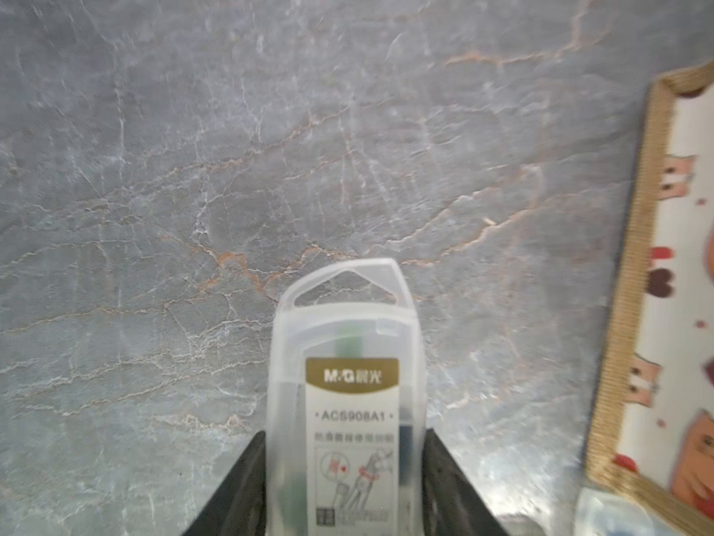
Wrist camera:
[request] I want to know how far the point at (80, 361) is from the camera. Give it in centimeters.
[reply] 16
[request] Can you tell me which is farther away, the point at (293, 455) or the point at (471, 416)?
[reply] point at (471, 416)
[request] depth of the point at (18, 148)
Give it in centimeters.
[reply] 16
[request] Is the point at (76, 269) in excess of 9.8 cm from the lens? Return a boolean.
[reply] True
[request] Estimate the true distance between the point at (471, 416) and the point at (76, 269). Give it in centimeters.
[reply] 23
[request] Tell me the distance from the camera to the point at (324, 270). Give it in centimeters.
[reply] 17
[request] What's the depth of the point at (512, 286) in this frame in centimeters?
[reply] 17
